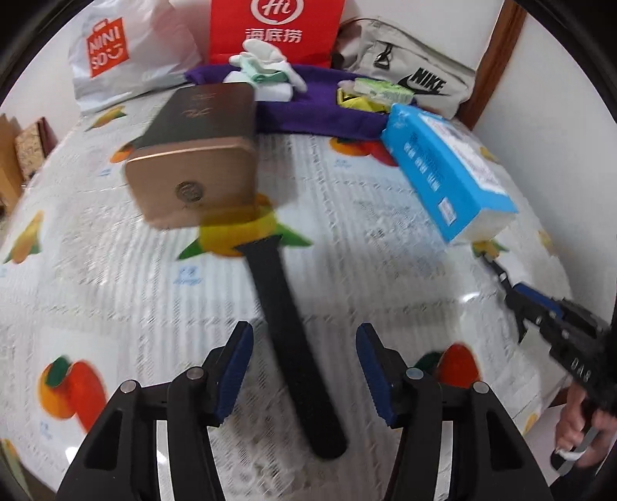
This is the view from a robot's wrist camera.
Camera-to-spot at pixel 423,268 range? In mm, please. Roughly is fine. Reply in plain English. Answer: I'd estimate 165mm.
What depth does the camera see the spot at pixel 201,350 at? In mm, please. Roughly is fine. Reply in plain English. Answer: That's 112mm.
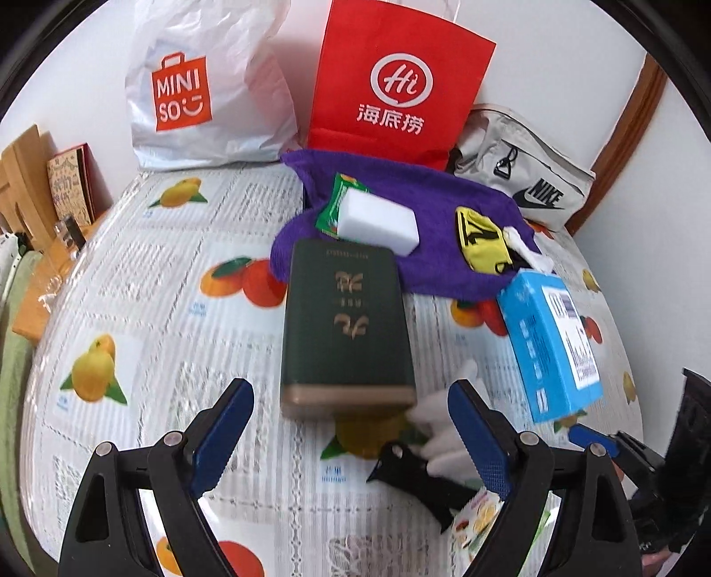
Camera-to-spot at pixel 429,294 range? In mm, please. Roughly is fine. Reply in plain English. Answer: I'd estimate 264mm.
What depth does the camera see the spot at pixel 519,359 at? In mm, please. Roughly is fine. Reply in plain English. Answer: That's 249mm.
